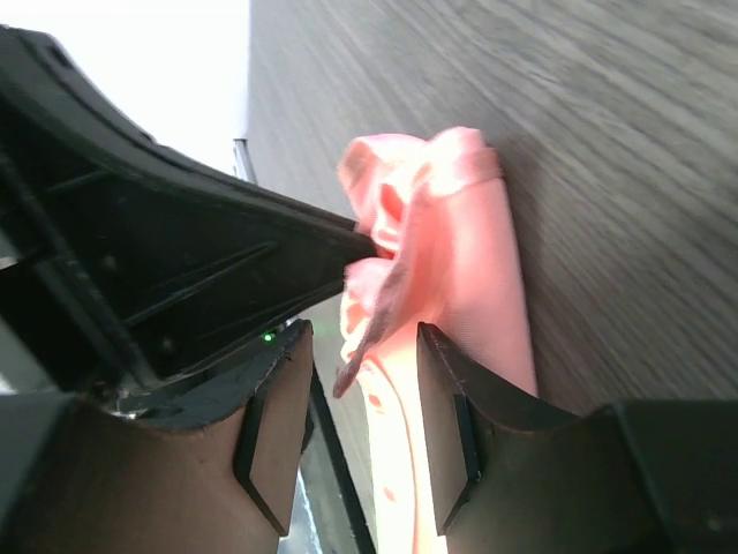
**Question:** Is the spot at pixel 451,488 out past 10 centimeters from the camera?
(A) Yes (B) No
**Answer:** B

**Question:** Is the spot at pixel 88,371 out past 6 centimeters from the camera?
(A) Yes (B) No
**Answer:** A

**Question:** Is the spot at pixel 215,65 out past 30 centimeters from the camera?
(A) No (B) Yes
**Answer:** B

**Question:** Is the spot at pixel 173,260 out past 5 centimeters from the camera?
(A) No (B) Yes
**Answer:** B

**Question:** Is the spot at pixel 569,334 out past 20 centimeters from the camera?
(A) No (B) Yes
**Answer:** A

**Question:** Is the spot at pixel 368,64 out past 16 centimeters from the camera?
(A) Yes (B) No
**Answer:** A

